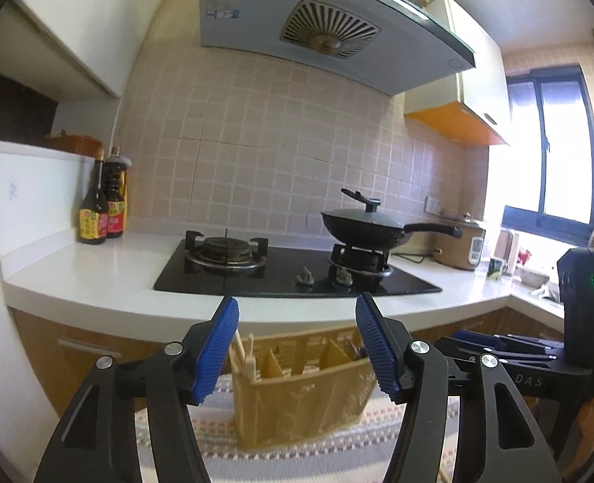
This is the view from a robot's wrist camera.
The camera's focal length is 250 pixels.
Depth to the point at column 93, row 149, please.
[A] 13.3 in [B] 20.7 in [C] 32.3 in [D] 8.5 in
B

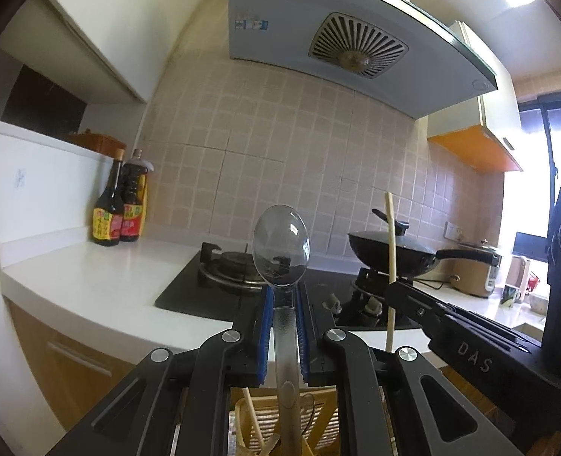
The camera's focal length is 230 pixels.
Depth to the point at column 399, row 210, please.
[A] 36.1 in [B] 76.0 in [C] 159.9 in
A

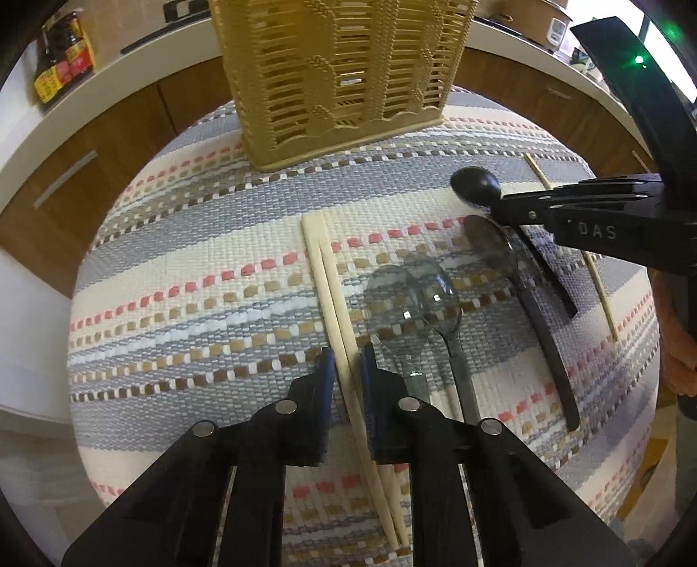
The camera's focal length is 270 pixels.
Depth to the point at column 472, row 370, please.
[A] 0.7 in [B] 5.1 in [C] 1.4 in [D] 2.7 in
B

